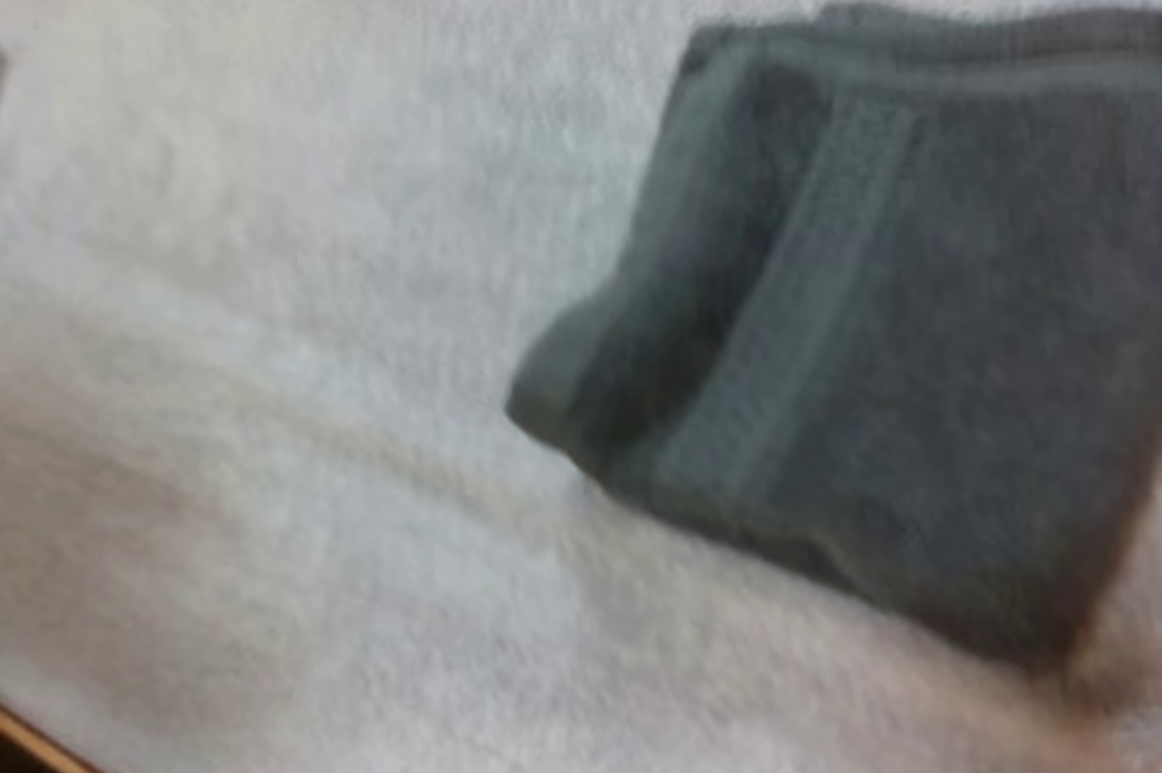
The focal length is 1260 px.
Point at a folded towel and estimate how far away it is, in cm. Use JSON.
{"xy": [869, 316], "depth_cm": 34.8}
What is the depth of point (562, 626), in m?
0.43
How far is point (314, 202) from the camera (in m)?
0.50
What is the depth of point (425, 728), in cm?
45.4
